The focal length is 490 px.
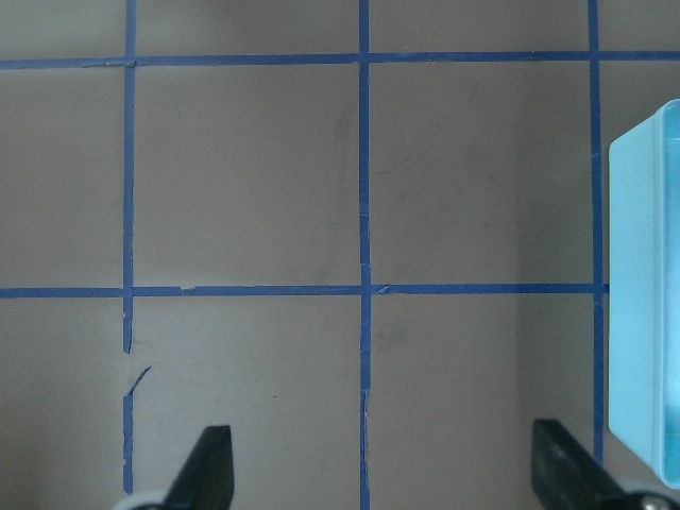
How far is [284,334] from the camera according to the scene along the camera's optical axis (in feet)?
1.674

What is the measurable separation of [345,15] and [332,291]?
0.288 metres

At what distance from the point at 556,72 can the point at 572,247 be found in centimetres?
18.1

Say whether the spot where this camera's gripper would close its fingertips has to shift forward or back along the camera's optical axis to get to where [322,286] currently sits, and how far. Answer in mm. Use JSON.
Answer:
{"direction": "forward", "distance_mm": 350}

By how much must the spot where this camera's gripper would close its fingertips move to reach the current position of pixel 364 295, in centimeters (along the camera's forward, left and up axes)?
(35.0, -0.8, 1.4)

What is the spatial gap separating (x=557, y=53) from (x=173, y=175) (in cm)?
41.8

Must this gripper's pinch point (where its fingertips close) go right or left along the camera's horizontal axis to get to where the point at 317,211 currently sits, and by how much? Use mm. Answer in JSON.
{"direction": "left", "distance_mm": 41}

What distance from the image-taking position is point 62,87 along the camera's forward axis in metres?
0.513

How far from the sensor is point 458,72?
0.508m

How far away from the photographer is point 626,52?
19.95 inches

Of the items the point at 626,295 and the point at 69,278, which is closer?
the point at 626,295

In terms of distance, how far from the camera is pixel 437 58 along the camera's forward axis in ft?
1.668

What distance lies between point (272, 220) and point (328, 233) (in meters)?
0.060

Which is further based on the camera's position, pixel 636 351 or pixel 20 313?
pixel 20 313

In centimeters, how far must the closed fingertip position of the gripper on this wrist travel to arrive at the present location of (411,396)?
36.5

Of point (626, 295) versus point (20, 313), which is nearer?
point (626, 295)

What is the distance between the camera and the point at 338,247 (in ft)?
1.672

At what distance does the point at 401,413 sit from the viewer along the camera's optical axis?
509 mm

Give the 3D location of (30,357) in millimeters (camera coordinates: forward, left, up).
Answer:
(513, 332, -111)

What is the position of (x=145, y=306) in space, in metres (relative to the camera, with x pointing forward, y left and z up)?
(0.512, 0.210, -0.057)

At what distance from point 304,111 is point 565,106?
270 mm

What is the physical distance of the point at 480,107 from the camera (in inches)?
19.99

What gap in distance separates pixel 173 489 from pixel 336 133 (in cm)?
43.7

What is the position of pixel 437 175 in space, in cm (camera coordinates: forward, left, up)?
(50.8, -9.4, 7.9)

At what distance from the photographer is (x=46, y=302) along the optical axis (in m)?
0.513
